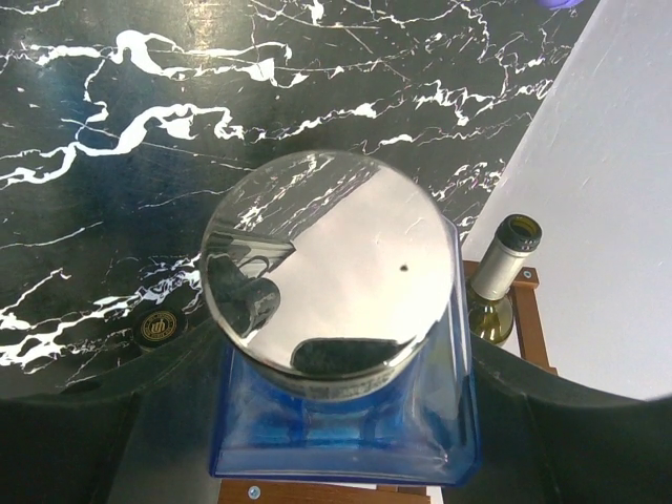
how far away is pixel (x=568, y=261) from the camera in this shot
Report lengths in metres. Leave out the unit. 0.612
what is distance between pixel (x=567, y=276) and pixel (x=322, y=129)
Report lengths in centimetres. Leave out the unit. 48.7
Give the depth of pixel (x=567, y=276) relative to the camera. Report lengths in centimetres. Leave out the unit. 62.0
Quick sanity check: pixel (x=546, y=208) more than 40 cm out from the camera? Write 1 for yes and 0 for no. 1
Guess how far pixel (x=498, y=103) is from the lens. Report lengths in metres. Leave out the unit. 0.474
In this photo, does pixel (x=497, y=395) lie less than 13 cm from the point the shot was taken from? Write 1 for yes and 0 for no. 1
